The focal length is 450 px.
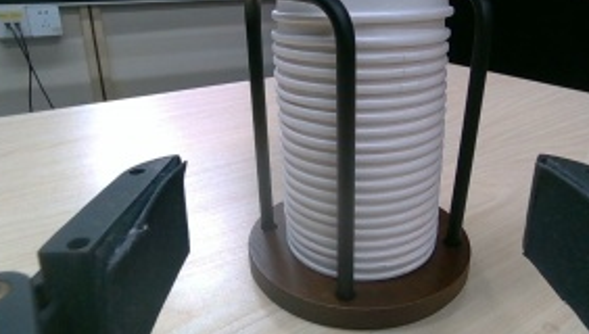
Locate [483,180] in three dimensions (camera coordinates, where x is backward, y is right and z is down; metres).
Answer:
(-0.303, 0.129, 0.009)

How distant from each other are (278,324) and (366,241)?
0.049m

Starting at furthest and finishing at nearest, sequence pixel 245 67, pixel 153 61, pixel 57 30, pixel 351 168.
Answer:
pixel 245 67 > pixel 153 61 > pixel 57 30 > pixel 351 168

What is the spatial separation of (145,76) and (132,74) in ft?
0.139

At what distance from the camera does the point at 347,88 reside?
0.485 feet

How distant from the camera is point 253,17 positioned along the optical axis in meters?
0.189

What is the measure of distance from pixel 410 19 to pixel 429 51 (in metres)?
0.015

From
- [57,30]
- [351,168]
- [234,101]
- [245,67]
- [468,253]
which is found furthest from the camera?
[245,67]

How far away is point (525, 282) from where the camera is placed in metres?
0.206

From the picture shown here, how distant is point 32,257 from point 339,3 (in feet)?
0.645

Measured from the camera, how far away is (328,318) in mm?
183

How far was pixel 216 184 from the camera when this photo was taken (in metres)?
0.304

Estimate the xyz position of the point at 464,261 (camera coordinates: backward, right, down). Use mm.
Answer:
(-203, 77, 43)

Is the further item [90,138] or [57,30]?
[57,30]

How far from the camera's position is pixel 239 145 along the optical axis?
1.212 feet

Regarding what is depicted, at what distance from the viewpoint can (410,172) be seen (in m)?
0.176

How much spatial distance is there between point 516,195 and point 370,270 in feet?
0.484

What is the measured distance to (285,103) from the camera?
7.21 inches

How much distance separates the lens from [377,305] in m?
0.180

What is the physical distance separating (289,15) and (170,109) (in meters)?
0.319

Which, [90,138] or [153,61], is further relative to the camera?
[153,61]

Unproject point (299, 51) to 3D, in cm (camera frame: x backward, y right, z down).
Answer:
(-16.6, 0.2, -4.3)
